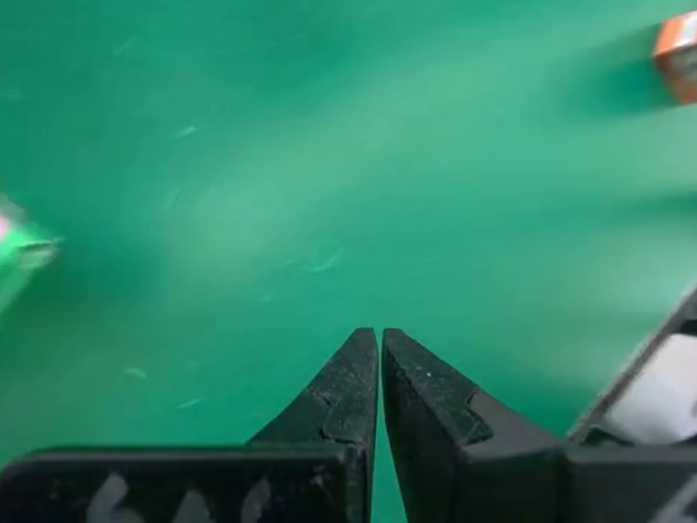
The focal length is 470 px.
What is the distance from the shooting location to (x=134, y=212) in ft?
0.753

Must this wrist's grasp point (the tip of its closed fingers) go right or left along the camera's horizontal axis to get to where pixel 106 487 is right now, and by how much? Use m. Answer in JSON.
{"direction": "left", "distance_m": 0.026}

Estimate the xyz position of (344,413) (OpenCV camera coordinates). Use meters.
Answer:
(-0.001, 0.021, 0.066)

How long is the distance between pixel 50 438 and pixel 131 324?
6.4 cm

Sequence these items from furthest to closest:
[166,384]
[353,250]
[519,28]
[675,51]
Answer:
[675,51], [519,28], [353,250], [166,384]

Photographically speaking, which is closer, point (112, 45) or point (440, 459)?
point (440, 459)

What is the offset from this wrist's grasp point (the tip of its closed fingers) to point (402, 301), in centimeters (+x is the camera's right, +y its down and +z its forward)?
(2.9, 0.7, 20.7)

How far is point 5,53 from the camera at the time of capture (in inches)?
7.85

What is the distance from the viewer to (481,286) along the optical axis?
13.85 inches

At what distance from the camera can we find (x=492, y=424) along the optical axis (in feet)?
0.207

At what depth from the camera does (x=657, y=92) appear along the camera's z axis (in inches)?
17.71

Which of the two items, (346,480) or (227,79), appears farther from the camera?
(227,79)

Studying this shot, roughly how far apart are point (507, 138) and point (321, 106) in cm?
15.6

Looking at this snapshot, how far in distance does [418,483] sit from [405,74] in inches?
11.00

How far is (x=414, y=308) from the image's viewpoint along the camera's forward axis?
1.056ft

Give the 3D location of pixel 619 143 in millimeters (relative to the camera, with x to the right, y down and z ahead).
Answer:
(243, -106, 426)

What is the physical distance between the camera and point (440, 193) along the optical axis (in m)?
0.326

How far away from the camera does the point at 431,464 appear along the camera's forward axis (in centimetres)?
6.8

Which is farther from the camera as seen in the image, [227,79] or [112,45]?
[227,79]

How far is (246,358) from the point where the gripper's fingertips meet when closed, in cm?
17.1

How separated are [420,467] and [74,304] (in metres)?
0.203

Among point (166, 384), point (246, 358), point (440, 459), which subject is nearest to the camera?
point (440, 459)

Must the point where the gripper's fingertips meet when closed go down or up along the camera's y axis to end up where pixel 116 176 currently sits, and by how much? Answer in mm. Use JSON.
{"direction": "up", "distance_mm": 61}

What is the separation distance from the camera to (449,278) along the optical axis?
0.335 m

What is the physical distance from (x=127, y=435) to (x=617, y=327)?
0.423 metres

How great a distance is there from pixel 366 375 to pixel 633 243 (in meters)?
0.458

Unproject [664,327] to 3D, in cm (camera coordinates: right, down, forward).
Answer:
(32.4, 6.8, 48.5)
